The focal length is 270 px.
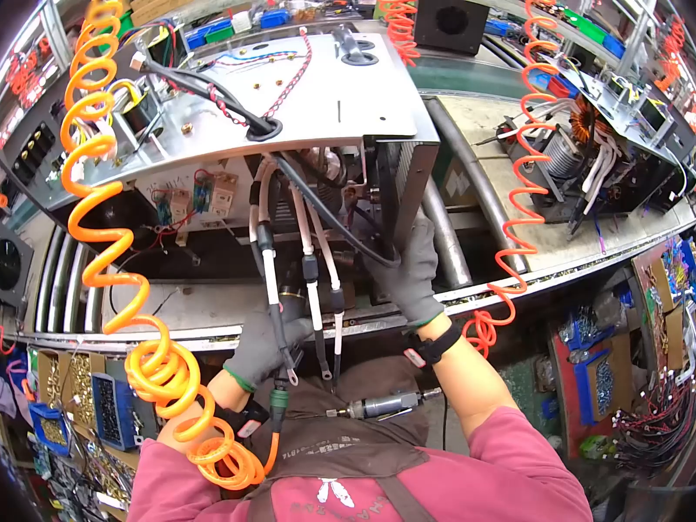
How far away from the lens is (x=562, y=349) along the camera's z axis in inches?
30.67

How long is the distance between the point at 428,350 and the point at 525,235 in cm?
35.6

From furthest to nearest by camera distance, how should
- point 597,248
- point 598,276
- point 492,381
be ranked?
point 598,276 → point 597,248 → point 492,381

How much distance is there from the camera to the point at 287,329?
0.33 meters

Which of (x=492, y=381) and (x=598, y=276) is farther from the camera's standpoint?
(x=598, y=276)

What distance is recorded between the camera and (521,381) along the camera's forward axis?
3.251 ft

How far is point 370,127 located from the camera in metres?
0.18

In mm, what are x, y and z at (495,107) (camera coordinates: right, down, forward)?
(473, -500, 665)

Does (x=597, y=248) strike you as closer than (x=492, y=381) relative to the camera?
No

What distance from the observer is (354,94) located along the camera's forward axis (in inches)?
7.89

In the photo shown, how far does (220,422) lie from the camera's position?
175 mm

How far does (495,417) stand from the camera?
23.4 centimetres

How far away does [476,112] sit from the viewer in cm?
64.7

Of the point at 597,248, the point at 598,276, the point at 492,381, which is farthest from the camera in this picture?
the point at 598,276

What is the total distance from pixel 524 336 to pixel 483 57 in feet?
4.40

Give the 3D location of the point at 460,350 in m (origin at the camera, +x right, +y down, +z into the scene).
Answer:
(0.147, 0.118, 0.316)

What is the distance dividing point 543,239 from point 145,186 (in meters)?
0.74

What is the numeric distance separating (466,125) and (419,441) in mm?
785

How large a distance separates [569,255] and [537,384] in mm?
870

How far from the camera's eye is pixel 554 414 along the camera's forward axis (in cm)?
85.2

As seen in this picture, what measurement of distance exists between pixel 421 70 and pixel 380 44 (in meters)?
0.64

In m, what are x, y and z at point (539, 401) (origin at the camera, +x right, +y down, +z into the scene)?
(0.928, 0.690, 0.920)
